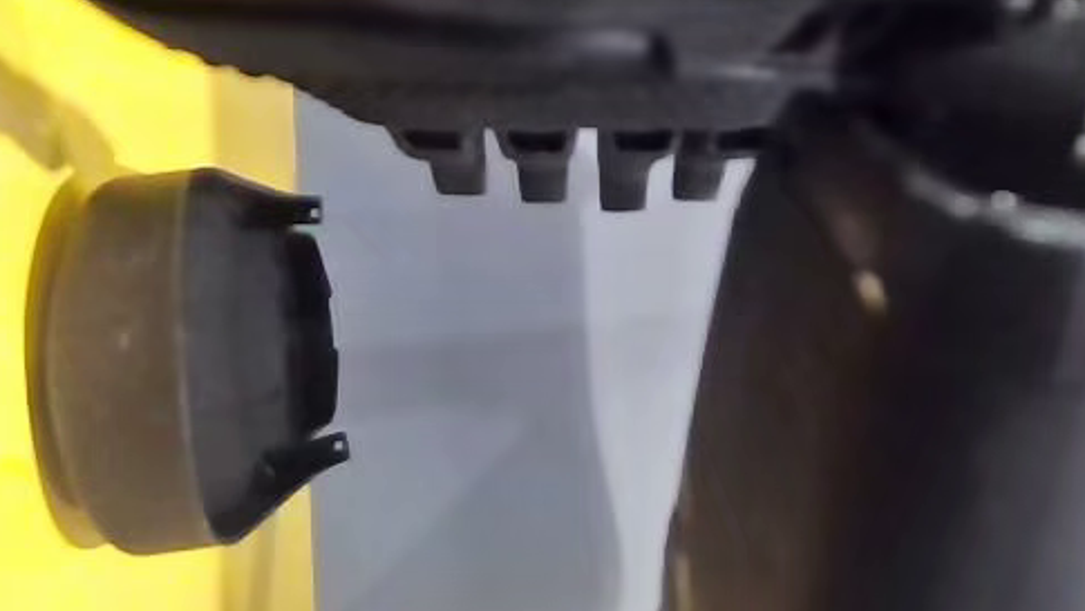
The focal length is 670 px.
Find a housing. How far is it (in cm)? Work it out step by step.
Location: (184, 359)
Opposite edges: (159, 172), (202, 546)
Apparent span = sqrt((202 - 159)^2 + (546 - 172)^2) = 376 px
Physical span ≈ 13.2 cm
Distance = focal length * physical span / apparent span = 670 * 13.2 / 376 = 23.5 cm
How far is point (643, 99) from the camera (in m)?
0.060
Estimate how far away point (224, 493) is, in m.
0.245
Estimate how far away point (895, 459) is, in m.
0.048
